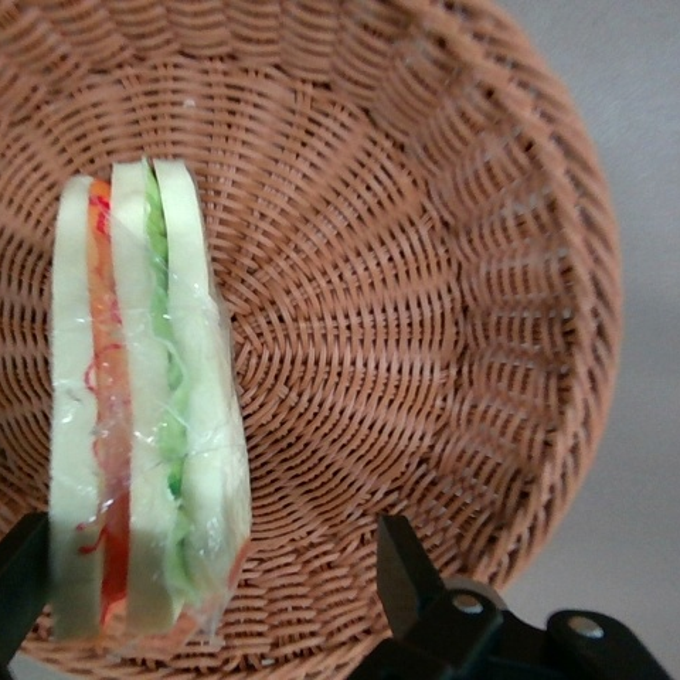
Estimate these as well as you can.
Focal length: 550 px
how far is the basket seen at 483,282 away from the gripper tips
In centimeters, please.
about 13.1cm

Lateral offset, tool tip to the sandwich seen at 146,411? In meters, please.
left 0.019m

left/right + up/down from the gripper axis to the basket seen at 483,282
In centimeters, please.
right 9.7cm, up 6.9cm

